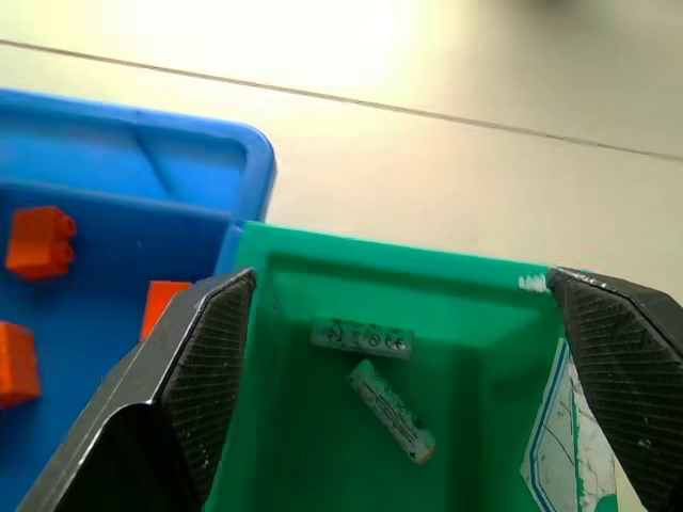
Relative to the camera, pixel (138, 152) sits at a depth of 22 cm.
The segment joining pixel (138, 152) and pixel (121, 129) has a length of 2 cm.
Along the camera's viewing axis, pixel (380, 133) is 25 cm out.
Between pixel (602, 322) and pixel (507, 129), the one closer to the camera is pixel (602, 322).
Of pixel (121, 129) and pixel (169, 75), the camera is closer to pixel (121, 129).
